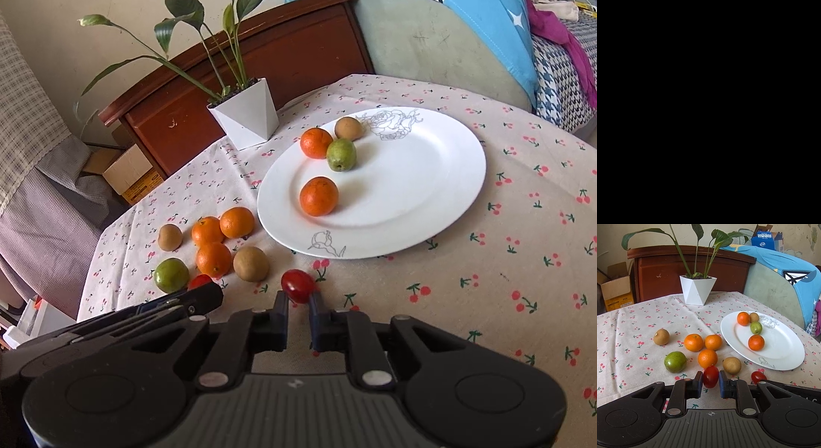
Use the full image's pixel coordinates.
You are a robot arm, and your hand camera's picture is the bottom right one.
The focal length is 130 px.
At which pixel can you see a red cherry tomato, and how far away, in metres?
(711, 376), 0.140 metres

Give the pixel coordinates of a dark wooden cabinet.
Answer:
(691,268)

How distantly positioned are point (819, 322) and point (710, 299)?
0.624 m

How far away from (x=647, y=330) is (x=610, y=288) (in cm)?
31.8

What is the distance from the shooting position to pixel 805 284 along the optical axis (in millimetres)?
324

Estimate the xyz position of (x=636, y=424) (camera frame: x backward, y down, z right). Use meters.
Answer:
(-0.044, 0.042, -0.036)

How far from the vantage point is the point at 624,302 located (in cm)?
44.4

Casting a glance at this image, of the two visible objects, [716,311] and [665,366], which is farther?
[716,311]

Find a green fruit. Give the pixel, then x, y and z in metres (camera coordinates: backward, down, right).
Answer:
(675, 362), at (-0.166, 0.035, -0.045)

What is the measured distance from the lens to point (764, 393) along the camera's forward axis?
3.01 inches

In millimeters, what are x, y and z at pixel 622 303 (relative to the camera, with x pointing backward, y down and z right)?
(-437, -141, -362)

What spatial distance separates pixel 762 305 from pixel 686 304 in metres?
0.276

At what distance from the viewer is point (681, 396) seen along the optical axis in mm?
75

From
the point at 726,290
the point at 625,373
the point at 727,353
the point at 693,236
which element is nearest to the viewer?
the point at 625,373

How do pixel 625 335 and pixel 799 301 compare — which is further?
pixel 799 301

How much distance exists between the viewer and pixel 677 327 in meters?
0.272

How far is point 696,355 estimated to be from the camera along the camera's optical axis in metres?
0.212

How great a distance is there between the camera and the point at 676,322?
11.32 inches

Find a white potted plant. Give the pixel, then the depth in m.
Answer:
(697, 290), 0.344 m

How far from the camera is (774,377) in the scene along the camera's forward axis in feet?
0.624

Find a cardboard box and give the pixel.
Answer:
(617, 287)

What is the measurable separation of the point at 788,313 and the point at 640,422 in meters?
0.517

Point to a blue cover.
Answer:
(798,280)
